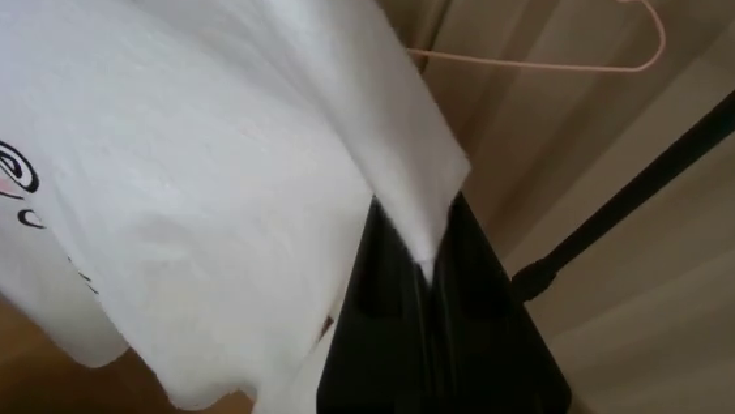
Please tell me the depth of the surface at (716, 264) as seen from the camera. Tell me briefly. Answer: The camera is separated from the surface at (716, 264) by 0.632 metres.
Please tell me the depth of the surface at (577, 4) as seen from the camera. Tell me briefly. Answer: The camera is separated from the surface at (577, 4) by 0.619 metres.
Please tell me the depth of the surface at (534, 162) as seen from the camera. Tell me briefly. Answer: The camera is separated from the surface at (534, 162) by 0.821 metres.
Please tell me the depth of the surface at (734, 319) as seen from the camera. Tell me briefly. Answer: The camera is separated from the surface at (734, 319) by 0.650 metres.
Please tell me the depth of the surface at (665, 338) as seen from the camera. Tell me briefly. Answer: The camera is separated from the surface at (665, 338) by 0.762 metres.
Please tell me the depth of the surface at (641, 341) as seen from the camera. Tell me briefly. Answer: The camera is separated from the surface at (641, 341) by 0.802 metres.
